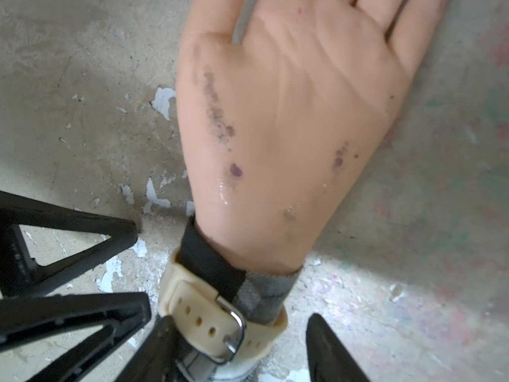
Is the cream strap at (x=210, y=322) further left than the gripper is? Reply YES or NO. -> YES
